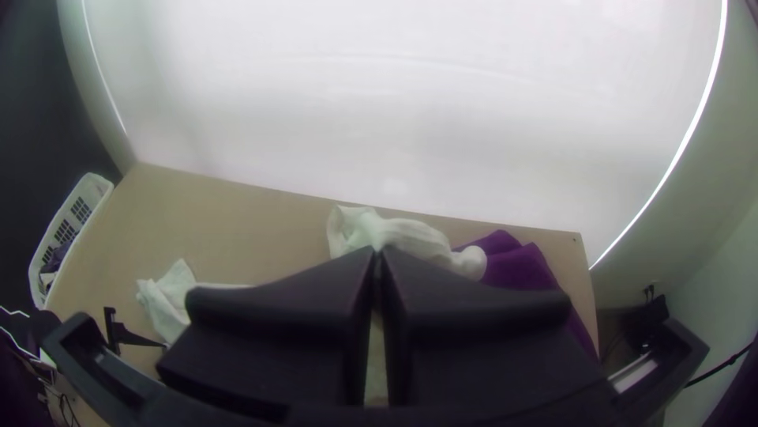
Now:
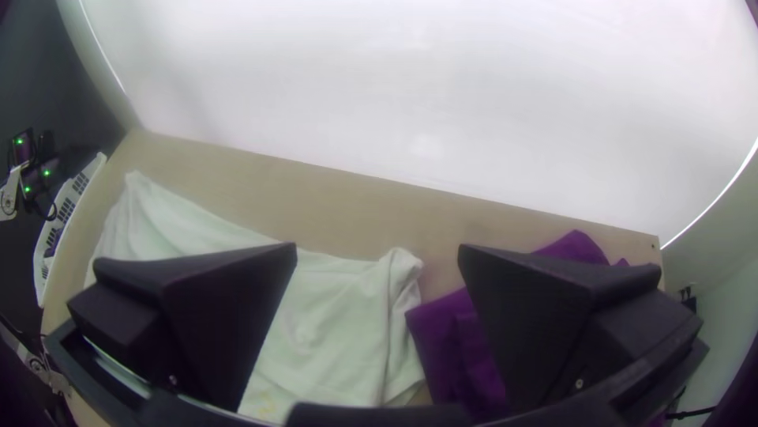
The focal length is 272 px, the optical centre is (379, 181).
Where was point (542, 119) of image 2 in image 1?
[472, 155]
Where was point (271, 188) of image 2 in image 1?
[278, 209]
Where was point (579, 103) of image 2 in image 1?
[499, 141]
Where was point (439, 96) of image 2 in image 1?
[397, 143]
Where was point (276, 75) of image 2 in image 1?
[277, 125]
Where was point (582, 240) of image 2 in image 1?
[500, 233]
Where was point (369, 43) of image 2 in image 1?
[349, 106]
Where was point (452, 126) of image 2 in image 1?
[407, 164]
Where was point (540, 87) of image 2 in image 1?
[468, 133]
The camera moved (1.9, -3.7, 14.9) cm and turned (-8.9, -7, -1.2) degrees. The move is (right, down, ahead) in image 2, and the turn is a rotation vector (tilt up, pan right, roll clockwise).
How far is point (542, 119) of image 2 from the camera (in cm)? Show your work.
Match in image 1: (472, 155)
Lens distortion: too large to triangulate
Depth ~ 31.5 cm
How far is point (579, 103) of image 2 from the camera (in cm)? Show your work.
Match in image 1: (499, 141)
Lens distortion: too large to triangulate
Depth ~ 27.4 cm
